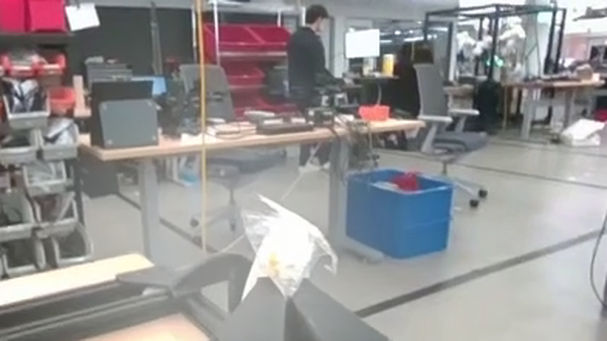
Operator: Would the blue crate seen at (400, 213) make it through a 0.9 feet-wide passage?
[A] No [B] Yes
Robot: A
